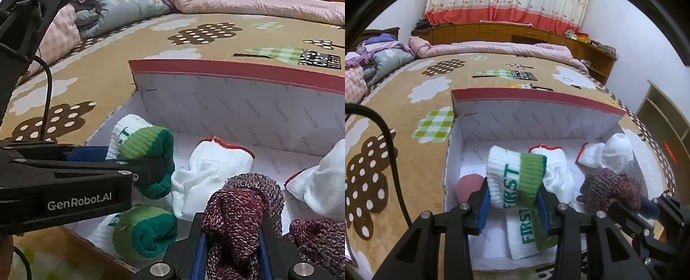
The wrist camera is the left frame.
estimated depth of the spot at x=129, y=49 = 75 centimetres
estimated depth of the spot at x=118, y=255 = 16 centimetres
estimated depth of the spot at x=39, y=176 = 10 centimetres
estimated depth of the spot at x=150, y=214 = 17 centimetres
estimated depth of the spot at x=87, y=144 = 24 centimetres
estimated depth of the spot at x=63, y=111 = 47 centimetres
